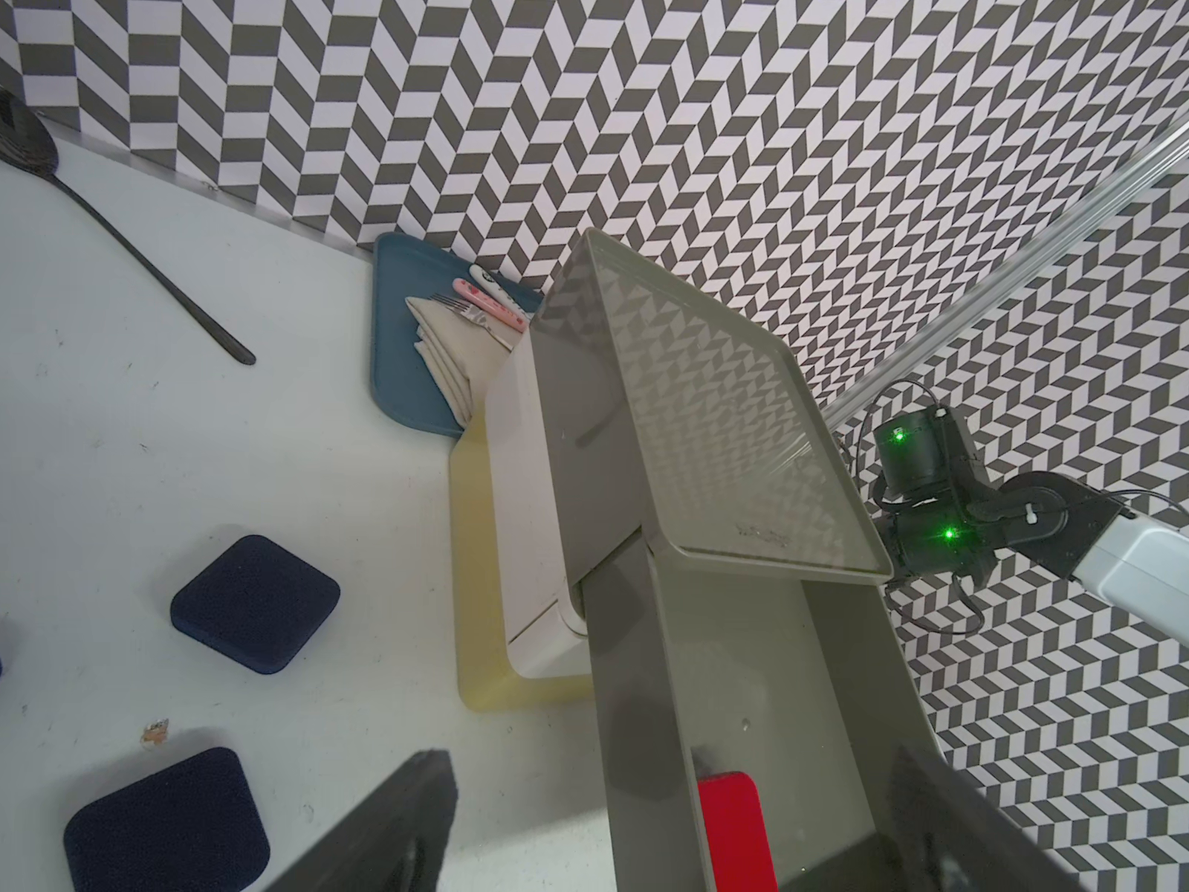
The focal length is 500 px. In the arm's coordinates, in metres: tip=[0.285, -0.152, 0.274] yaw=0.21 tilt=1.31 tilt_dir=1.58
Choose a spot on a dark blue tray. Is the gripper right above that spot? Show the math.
Dark blue tray: pixel (403, 350)
Going straight down, the gripper lands: below the picture
Error right in the picture ≈ -0.083 m
Error up in the picture ≈ 0.333 m
Picture right, in the arm's axes = (cos(yaw), sin(yaw)) = (cos(0.21), sin(0.21)) = (0.978, 0.208)
Picture up, in the arm's axes = (-sin(yaw), cos(yaw)) = (-0.208, 0.978)
Move = error right × picture right + error up × picture up = -0.083 × (0.978, 0.208) + 0.333 × (-0.208, 0.978) = (-0.150, 0.308) m
New position = tip + move = (0.285, -0.152) + (-0.150, 0.308) = (0.135, 0.156) m
Distance to move = √((-0.150)² + 0.308²) = 0.343 m
Lined up (within 0.02 m)? 0.343 ≥ 0.02, so no
